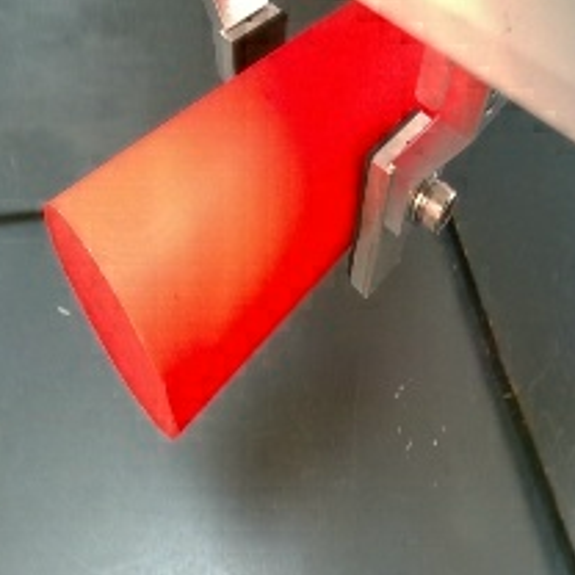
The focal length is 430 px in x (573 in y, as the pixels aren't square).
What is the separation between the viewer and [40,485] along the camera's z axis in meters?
0.195

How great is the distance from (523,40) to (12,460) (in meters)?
0.231

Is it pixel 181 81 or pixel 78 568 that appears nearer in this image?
pixel 78 568

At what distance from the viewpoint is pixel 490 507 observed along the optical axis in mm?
195

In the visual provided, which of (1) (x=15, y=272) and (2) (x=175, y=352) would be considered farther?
(1) (x=15, y=272)

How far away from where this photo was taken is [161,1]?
0.799ft

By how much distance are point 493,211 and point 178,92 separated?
187 millimetres

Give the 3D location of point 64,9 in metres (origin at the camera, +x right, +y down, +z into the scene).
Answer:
(-0.125, -0.117, 0.240)

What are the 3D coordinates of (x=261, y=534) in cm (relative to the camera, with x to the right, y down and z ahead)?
(-1.1, 8.1, 18.8)

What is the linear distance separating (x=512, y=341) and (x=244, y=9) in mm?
171

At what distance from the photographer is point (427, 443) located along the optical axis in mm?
207

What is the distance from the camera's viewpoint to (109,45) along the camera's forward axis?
245 mm

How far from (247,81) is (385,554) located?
154 mm

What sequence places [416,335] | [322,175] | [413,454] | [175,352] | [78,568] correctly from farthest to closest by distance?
1. [416,335]
2. [413,454]
3. [78,568]
4. [322,175]
5. [175,352]

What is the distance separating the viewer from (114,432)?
207 millimetres

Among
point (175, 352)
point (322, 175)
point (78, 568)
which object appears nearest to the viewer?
point (175, 352)

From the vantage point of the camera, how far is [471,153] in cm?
25.8

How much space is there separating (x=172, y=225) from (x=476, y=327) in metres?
0.192

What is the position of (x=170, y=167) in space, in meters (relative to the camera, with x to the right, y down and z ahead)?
(-0.028, -0.021, 0.101)

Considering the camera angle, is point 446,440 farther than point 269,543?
Yes

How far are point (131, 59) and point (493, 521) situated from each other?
0.260 meters

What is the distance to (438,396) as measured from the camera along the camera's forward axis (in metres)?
0.218

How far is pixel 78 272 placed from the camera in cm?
10.5
